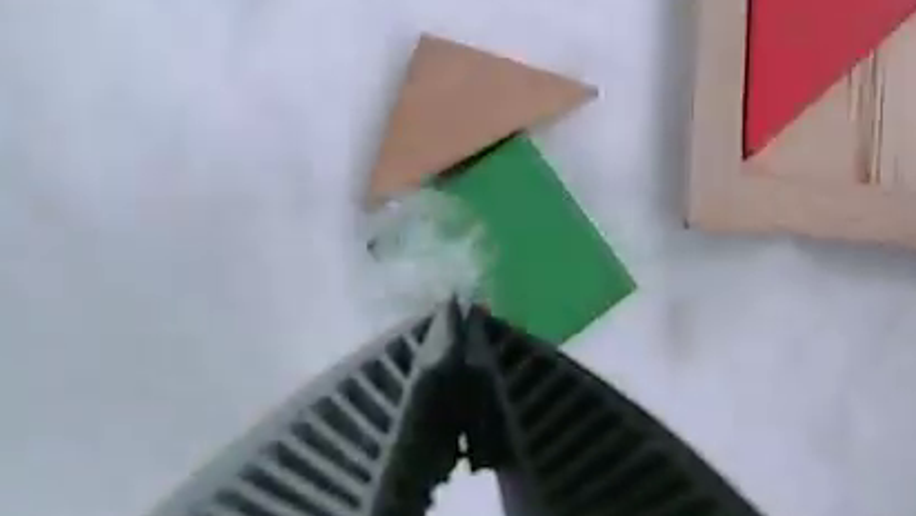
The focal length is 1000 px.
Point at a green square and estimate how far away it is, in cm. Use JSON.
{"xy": [532, 239], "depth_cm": 17.4}
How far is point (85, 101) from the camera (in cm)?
19.1
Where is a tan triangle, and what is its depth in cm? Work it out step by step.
Location: (465, 103)
Edge pixels: (427, 33), (483, 149)
Span in the image = √((483 − 427)² + (149 − 33)²) = 129 px
Actual span ≈ 2.3 cm
Depth = focal length × actual span / span in the image = 1000 × 2.3 / 129 = 17.8 cm
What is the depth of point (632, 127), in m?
0.184
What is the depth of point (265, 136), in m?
0.188
